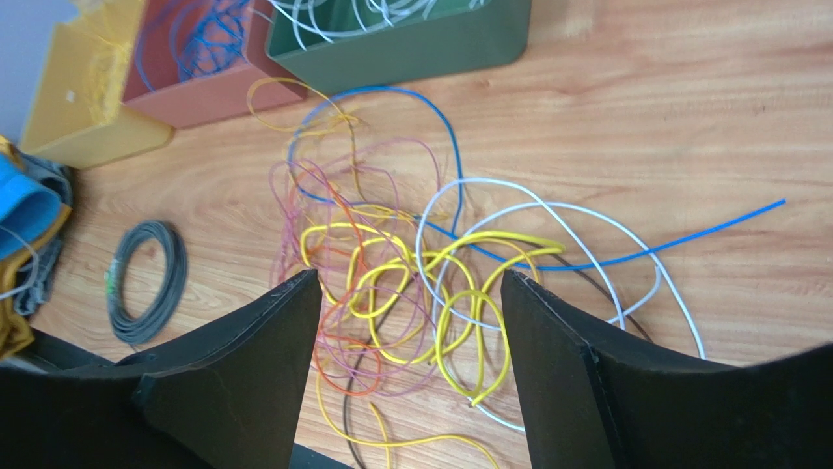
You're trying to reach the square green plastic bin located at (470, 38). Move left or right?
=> Right.
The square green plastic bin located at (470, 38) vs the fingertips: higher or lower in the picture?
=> Higher.
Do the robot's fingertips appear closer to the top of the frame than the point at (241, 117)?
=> No.
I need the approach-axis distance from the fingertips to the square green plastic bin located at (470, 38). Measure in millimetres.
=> 169 millimetres.
